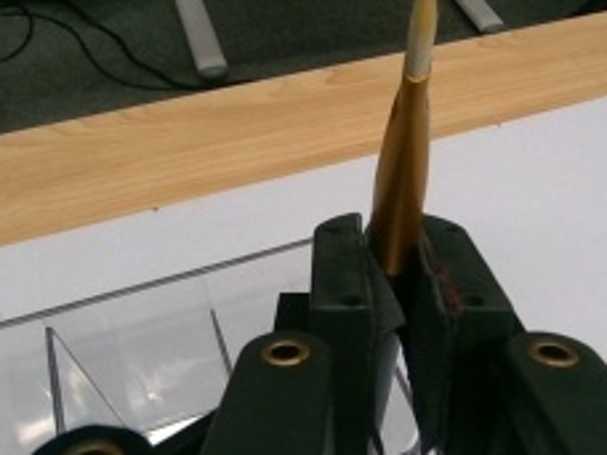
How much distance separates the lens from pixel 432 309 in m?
0.083

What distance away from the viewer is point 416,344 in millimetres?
91

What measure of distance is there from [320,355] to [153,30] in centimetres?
156.9

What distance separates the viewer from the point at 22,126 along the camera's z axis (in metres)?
1.288

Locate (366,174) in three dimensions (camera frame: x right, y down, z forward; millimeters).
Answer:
(34, -29, 315)

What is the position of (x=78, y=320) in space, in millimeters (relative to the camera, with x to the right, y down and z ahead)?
(-59, 25, 154)

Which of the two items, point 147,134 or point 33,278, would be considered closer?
point 33,278

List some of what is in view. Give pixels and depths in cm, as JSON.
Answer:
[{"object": "brush", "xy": [403, 142], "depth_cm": 9.0}]

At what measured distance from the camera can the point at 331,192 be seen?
0.306 m

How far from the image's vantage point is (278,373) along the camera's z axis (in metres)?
0.067

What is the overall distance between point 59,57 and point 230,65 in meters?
0.414

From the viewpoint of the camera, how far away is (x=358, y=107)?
1.229ft

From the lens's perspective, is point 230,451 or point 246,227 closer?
point 230,451

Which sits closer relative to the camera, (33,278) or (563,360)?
(563,360)

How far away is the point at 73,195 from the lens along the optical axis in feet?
1.073

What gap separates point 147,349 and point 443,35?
4.859 feet

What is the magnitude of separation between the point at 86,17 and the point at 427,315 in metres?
1.646

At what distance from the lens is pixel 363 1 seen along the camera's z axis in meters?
1.580
